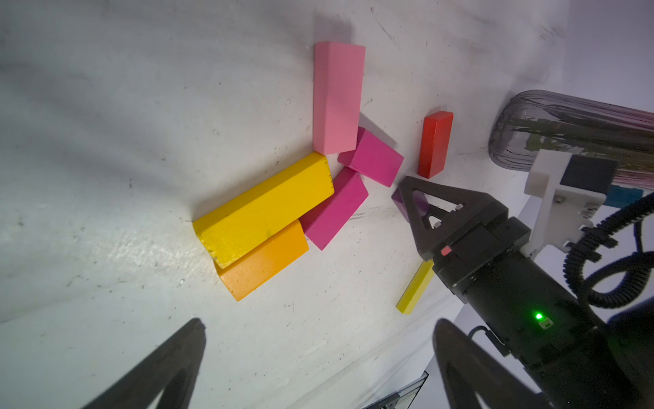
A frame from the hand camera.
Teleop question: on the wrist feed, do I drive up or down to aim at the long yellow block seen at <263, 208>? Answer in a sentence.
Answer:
For pointing at the long yellow block seen at <263, 208>, the required shift in the wrist image is up.
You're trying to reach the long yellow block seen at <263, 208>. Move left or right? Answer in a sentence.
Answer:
The long yellow block seen at <263, 208> lies to the gripper's left.
